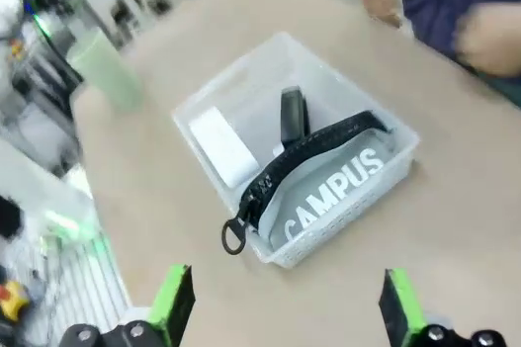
Question: Give me the depth of the pouch. Give it in cm. Number only.
Answer: 40.5

Question: would the box be more than 7 centimeters across
(Y/N)
Answer: N

Question: The cup and the basket: which is further from the camera?
Answer: cup

Question: Work out which of the table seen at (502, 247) and the box is closer to the camera.
Answer: table

